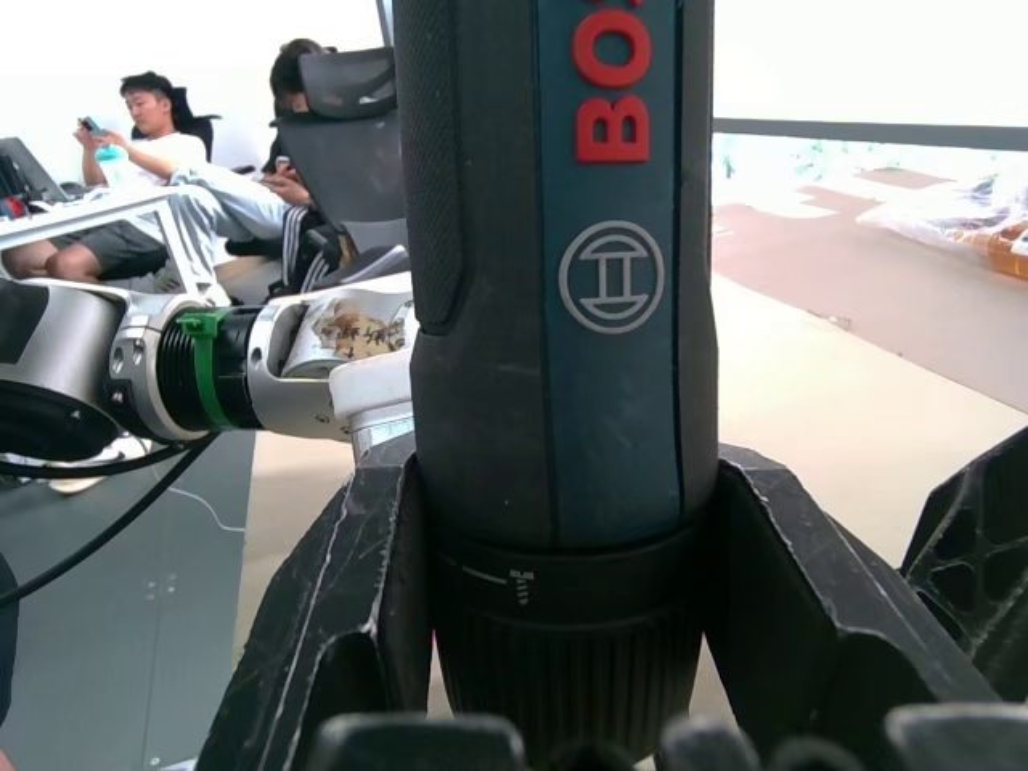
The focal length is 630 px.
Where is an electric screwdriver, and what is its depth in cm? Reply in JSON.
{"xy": [558, 135], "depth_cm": 6.0}
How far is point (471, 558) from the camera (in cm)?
7.3
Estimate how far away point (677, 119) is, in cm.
6.3
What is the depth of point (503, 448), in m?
0.07
